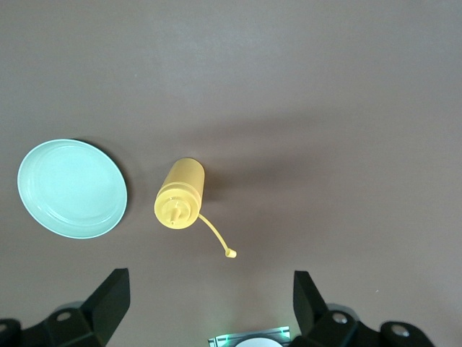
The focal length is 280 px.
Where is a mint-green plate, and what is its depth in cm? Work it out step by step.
Pixel: (71, 186)
Opposite edges: (18, 189), (125, 189)
Size in the image = 125 − 18 = 107 px
Physical size ≈ 19.6 cm
Distance = focal length × physical size / size in the image = 280 × 19.6 / 107 = 51.3 cm
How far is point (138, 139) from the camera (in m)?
0.514
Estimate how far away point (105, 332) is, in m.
0.121
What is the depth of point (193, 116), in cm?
50.2
